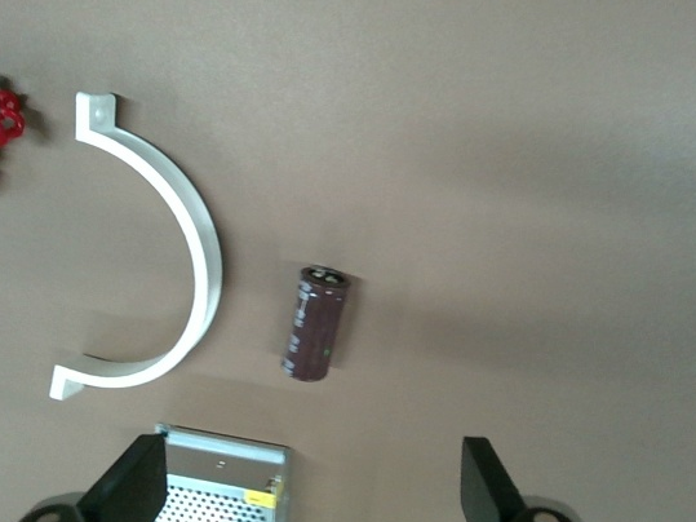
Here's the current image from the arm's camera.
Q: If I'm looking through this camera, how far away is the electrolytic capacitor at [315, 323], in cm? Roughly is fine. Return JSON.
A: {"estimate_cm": 28}
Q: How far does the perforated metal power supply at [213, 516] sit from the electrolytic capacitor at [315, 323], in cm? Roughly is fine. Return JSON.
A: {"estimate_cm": 15}
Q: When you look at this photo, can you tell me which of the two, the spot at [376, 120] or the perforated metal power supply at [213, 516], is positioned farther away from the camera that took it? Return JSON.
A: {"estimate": "perforated metal power supply at [213, 516]"}
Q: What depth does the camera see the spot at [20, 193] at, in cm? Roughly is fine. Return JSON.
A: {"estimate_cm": 31}
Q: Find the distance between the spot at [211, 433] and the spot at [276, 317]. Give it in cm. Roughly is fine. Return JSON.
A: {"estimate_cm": 10}
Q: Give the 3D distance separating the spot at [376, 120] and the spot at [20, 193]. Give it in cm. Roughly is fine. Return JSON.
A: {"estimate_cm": 23}
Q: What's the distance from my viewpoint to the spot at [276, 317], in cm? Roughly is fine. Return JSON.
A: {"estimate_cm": 31}
